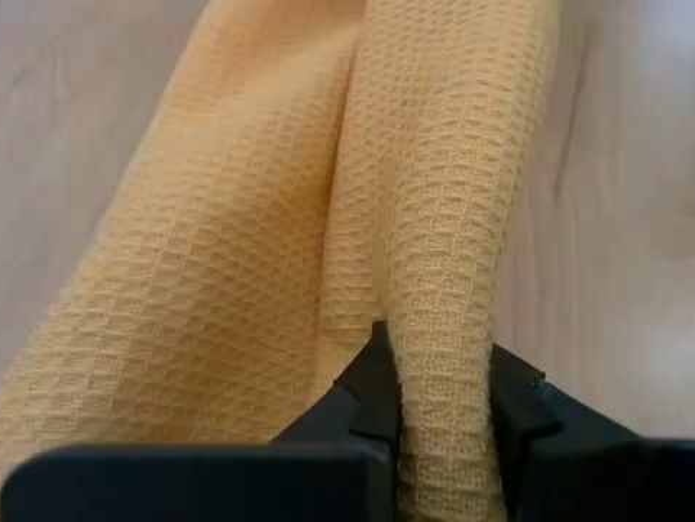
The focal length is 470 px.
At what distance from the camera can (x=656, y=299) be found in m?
0.17

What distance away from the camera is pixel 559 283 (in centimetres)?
15.9

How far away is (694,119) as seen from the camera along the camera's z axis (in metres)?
0.21

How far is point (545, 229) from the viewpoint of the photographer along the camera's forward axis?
0.17 m

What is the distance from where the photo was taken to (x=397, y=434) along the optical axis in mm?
68

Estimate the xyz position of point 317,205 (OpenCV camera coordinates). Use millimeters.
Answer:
(-8, -15, 126)

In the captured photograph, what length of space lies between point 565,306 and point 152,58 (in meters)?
0.16

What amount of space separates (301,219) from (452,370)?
0.06m

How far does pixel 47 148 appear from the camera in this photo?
134 mm

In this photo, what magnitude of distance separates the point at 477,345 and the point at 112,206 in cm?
9.2

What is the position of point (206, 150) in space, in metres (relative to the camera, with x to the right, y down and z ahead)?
(-0.035, -0.027, 0.118)

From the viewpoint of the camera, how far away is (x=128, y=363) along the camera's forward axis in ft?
0.31

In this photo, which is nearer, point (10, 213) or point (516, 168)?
point (516, 168)

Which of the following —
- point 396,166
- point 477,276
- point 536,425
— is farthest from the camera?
point 396,166

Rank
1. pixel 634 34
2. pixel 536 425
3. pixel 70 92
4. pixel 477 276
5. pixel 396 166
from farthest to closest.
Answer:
1. pixel 634 34
2. pixel 70 92
3. pixel 396 166
4. pixel 477 276
5. pixel 536 425

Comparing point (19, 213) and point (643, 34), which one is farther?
point (643, 34)

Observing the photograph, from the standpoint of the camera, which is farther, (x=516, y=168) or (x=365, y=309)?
(x=365, y=309)

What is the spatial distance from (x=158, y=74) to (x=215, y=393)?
0.332ft

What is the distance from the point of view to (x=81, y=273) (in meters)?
0.10

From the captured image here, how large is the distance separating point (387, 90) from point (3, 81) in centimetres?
11.1

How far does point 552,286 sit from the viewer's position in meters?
0.16

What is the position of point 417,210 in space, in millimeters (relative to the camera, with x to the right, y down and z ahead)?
(14, -10, 90)
